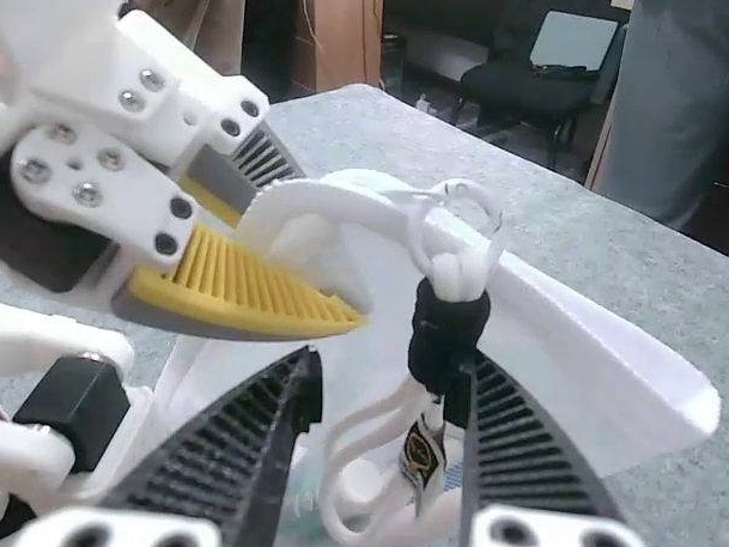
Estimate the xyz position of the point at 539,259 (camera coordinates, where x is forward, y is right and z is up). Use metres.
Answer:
(0.534, 0.171, 0.014)

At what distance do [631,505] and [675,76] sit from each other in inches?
27.68

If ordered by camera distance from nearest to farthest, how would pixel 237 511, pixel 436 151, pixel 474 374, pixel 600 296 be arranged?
pixel 237 511
pixel 474 374
pixel 600 296
pixel 436 151

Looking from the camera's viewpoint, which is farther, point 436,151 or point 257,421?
point 436,151

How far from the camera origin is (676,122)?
2.768 ft

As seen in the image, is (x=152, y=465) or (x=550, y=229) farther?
(x=550, y=229)

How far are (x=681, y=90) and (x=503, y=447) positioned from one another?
90.1 cm

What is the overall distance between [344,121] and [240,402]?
27.83 inches

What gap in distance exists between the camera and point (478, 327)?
129mm

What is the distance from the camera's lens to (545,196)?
623 millimetres

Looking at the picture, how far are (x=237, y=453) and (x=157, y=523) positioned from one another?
21 millimetres

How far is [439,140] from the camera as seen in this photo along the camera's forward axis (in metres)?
0.73

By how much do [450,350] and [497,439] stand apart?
36 millimetres

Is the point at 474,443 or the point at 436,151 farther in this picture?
the point at 436,151

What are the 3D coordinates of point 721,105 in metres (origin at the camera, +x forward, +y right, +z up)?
(0.804, 0.524, 0.247)

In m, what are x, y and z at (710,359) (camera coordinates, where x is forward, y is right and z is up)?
(0.438, 0.275, -0.068)

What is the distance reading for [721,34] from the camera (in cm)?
73.8

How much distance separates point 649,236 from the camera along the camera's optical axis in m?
0.56

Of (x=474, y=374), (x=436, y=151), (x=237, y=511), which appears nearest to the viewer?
(x=237, y=511)

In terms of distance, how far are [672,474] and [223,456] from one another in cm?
36.9

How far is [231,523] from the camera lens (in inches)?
3.20

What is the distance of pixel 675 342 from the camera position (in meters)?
0.45

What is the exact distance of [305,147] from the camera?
0.71m
